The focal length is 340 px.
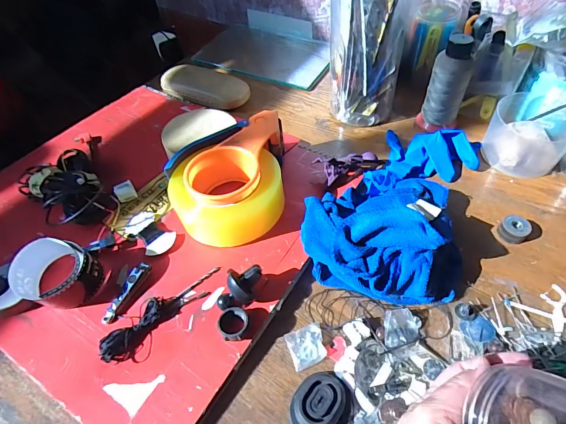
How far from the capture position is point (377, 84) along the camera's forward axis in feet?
1.56

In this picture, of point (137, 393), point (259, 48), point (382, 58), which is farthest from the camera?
point (259, 48)

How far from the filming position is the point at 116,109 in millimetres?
562

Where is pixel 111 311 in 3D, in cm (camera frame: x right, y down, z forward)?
(-16.1, 9.4, 33.4)

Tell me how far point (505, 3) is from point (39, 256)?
661mm

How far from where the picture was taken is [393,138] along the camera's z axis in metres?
0.47

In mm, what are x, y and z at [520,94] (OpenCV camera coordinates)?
(327, -162, 453)

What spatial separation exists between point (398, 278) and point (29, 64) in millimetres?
1323

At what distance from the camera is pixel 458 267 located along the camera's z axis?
342 millimetres

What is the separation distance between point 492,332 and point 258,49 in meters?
0.69

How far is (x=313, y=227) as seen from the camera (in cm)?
33.6

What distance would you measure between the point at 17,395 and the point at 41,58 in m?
1.22

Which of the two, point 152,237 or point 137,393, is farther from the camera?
point 152,237

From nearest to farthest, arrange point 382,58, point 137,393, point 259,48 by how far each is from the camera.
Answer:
point 137,393 < point 382,58 < point 259,48

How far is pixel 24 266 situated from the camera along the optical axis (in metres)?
0.34

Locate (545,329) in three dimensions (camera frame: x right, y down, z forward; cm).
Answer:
(24.3, 10.9, 30.3)

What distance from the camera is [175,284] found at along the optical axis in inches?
13.76

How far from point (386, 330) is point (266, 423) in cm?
12.7

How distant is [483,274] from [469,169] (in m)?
0.15

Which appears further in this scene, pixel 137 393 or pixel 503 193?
pixel 503 193

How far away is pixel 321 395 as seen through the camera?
0.27 metres

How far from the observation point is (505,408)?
0.686 feet

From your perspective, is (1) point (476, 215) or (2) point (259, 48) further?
(2) point (259, 48)
